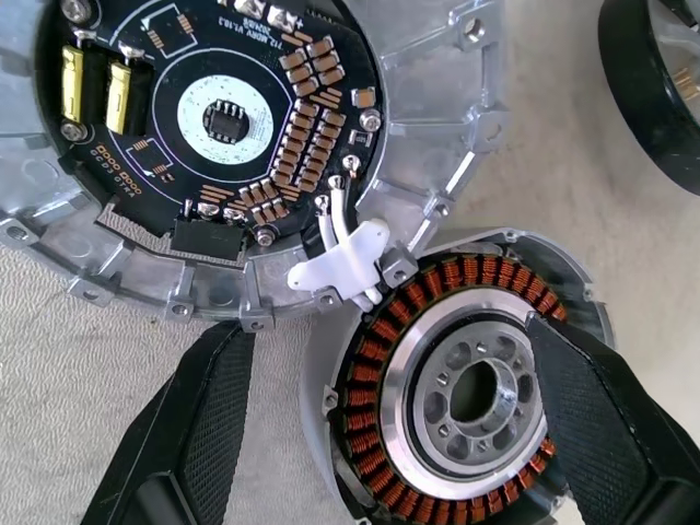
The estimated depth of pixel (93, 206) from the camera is 0.080 m.
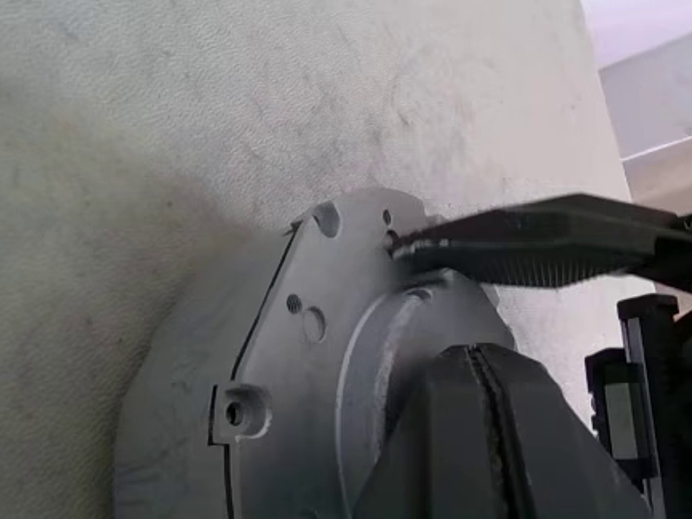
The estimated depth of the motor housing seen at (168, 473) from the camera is 0.087 m.
